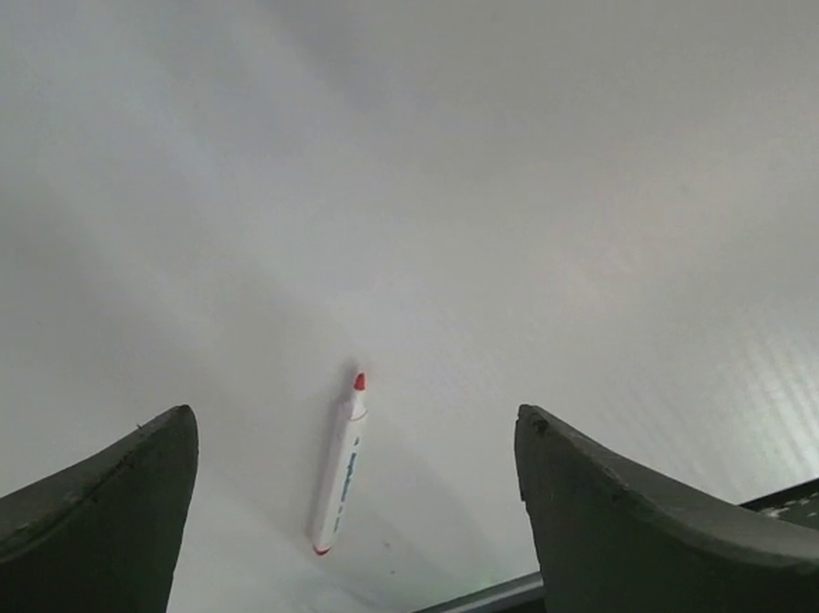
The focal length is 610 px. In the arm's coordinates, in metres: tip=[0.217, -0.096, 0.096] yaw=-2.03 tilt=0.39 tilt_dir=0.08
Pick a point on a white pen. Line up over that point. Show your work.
White pen: pixel (353, 415)
Spot straight below the gripper: (407, 265)
Offset right in the image ≈ -0.022 m
Offset up in the image ≈ -0.071 m
Image right, in the arm's axes = (cos(yaw), sin(yaw)) = (cos(-2.03), sin(-2.03)) = (-0.443, -0.896)
Image up, in the arm's axes = (-sin(yaw), cos(yaw)) = (0.896, -0.443)
Move = offset right · image right + offset up · image up = -0.022 · (-0.443, -0.896) + (-0.071) · (0.896, -0.443) = (-0.054, 0.051) m
New position = tip + move = (0.217, -0.096) + (-0.054, 0.051) = (0.163, -0.045) m
Distance to move = √((-0.054)² + 0.051²) = 0.074 m
Lined up already (within 0.02 m)? 0.074 ≥ 0.02, so no
